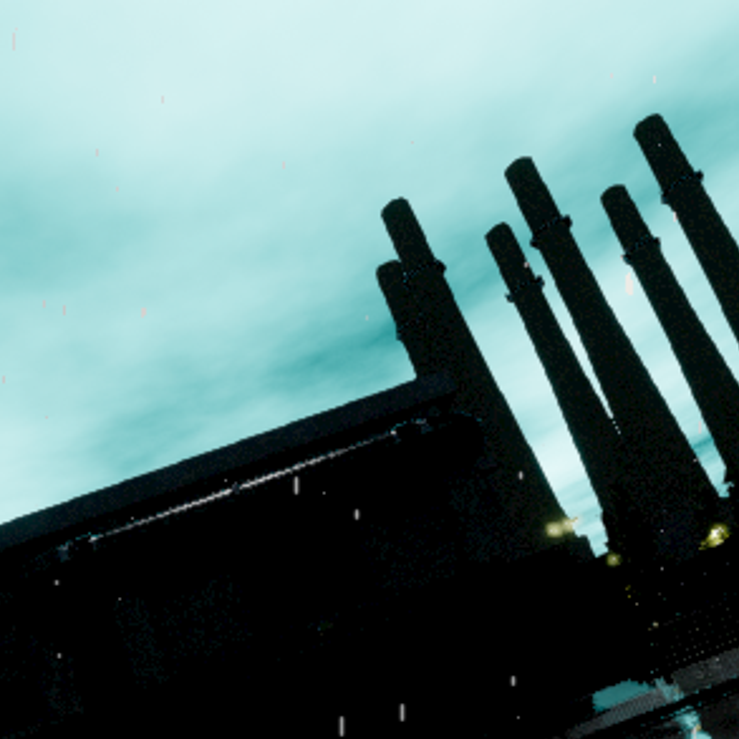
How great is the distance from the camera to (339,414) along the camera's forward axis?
23.7 meters

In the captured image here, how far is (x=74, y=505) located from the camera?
22.1 meters

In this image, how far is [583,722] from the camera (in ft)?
65.3

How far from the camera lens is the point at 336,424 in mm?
23560

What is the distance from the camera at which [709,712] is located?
1552 cm
